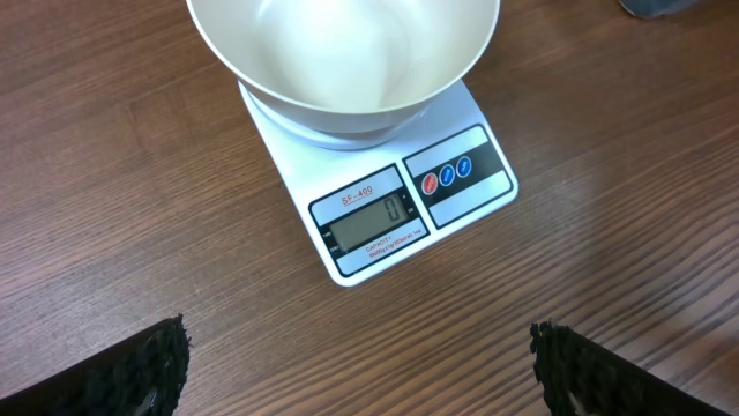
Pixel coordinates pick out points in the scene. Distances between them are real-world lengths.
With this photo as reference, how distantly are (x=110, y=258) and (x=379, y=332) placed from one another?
18.9 cm

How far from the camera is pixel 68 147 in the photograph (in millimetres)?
262

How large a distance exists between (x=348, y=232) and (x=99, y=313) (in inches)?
6.71

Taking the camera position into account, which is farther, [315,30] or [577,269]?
[577,269]

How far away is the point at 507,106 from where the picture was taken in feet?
1.004

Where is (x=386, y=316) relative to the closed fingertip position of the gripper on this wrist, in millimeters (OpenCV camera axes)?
(12, 41, 166)

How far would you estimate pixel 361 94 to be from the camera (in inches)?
9.99

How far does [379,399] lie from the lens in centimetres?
24.9

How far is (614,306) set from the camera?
28.0 cm

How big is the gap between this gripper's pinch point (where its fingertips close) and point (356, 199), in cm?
16.4

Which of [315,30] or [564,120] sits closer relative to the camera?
[315,30]

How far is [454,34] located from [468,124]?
0.066 m

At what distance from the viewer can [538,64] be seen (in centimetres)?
31.8

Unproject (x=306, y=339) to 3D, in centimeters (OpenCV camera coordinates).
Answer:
(-4.3, 8.8, 25.2)

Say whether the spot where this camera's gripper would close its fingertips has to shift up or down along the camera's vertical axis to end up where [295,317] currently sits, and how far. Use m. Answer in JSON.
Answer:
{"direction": "down", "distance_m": 0.040}

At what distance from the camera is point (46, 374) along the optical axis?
232 millimetres

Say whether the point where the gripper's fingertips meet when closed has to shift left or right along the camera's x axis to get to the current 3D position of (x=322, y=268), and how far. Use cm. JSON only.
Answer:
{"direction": "left", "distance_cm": 3.2}

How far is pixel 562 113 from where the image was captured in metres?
0.310

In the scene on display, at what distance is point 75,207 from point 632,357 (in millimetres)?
411

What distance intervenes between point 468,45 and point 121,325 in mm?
276

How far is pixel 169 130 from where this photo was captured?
0.273 m

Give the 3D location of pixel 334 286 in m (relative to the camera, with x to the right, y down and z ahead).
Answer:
(-0.025, 0.054, 0.262)

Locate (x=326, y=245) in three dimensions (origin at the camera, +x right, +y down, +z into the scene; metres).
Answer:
(-0.029, 0.024, 0.247)

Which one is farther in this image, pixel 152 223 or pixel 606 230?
pixel 606 230

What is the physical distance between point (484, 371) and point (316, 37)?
10.18 inches
